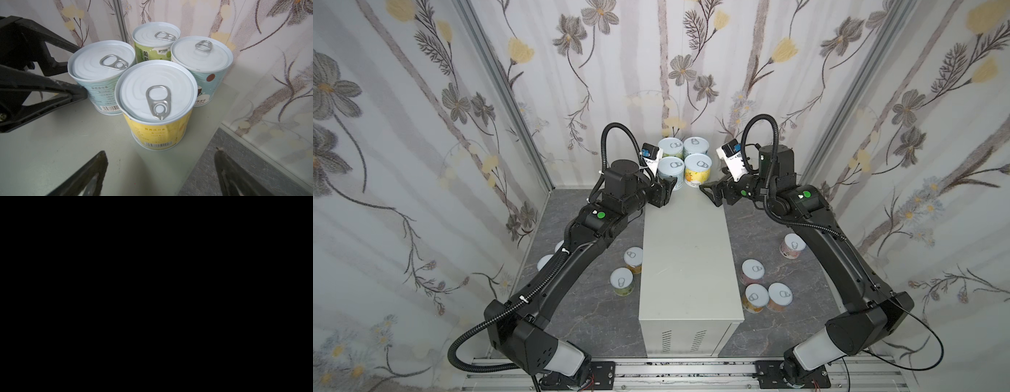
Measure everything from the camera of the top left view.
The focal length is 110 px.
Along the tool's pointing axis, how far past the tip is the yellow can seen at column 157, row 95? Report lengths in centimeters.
About 2.7 cm, forward only.
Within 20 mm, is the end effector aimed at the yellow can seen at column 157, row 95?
no
